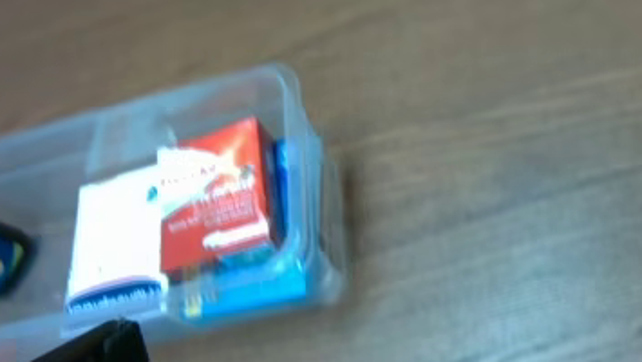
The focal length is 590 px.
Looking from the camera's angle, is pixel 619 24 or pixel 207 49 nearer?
pixel 619 24

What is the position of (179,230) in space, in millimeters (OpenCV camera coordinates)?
(-82, 29, 374)

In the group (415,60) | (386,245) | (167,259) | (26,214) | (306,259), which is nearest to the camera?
(306,259)

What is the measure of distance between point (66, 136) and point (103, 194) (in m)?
0.054

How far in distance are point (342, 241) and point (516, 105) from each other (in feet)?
0.506

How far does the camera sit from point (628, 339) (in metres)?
0.312

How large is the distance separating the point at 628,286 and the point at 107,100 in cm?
45.5

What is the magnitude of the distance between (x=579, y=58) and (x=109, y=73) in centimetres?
41.7

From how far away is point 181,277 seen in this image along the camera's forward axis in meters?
0.374

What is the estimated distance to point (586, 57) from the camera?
392 mm

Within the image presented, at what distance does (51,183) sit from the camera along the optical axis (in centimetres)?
46.4

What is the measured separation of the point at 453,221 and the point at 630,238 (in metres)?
0.111

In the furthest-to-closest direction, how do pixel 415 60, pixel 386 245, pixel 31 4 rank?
1. pixel 31 4
2. pixel 415 60
3. pixel 386 245

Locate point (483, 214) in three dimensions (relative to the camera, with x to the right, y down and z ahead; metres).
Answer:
(0.107, 0.022, 0.375)

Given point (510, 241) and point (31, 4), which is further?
point (31, 4)

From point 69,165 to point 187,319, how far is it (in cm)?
14.7

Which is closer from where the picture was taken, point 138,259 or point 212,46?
point 138,259

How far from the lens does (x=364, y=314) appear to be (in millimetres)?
381

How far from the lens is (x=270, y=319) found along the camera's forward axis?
40.5cm

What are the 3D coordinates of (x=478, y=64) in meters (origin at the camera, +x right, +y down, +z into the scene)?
(0.119, -0.088, 0.425)

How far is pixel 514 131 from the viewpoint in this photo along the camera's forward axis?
0.391 metres

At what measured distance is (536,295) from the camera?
34.2cm

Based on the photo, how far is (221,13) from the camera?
1.812 feet
